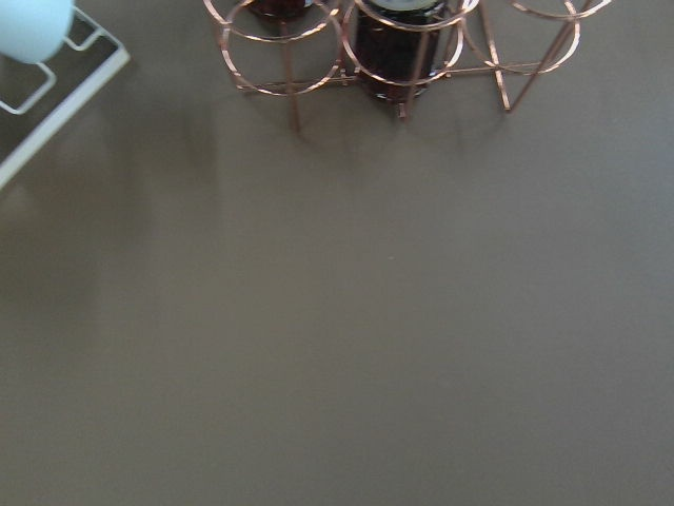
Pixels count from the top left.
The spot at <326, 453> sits 32.7 centimetres from the camera.
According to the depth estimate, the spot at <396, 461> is 33.0 centimetres from the camera.
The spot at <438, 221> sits 37.1 centimetres from the camera.
